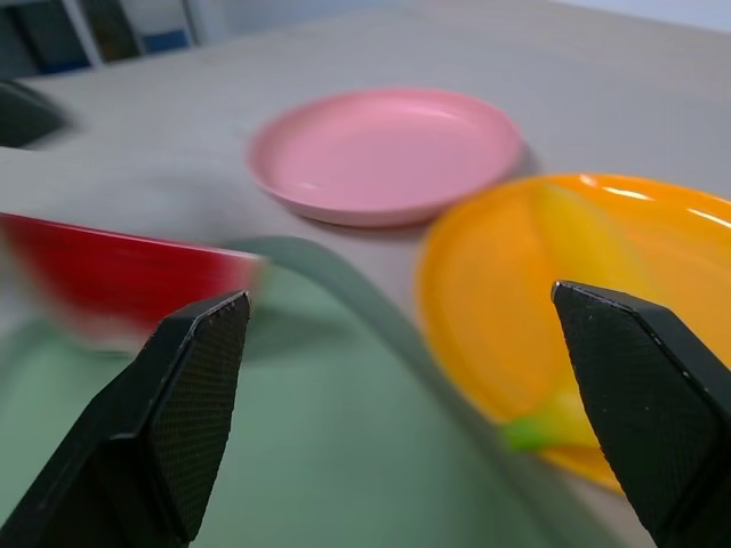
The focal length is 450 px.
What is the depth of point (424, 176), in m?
0.314
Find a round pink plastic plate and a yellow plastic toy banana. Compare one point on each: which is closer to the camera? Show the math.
Round pink plastic plate: pixel (374, 156), depth ≈ 34.6 cm
Yellow plastic toy banana: pixel (589, 250), depth ≈ 22.1 cm
Compare the depths: 22.1 < 34.6
Closer: yellow plastic toy banana
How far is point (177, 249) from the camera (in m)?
0.185
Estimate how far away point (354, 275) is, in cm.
24.4
